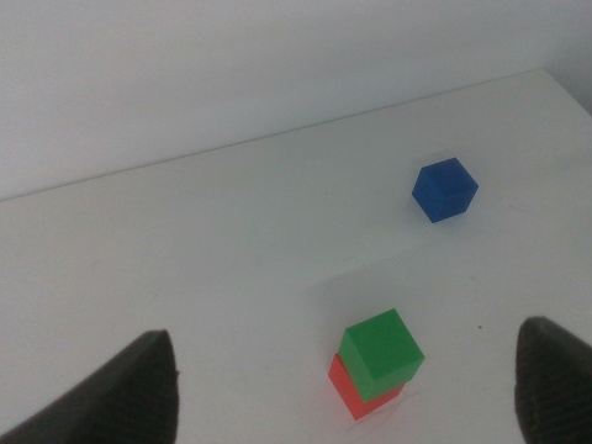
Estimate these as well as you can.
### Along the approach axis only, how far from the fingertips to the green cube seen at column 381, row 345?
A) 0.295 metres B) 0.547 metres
A

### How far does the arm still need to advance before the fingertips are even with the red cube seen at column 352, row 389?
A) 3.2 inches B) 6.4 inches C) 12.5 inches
C

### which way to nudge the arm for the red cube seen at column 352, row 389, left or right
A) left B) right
B

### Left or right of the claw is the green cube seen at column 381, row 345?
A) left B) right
B

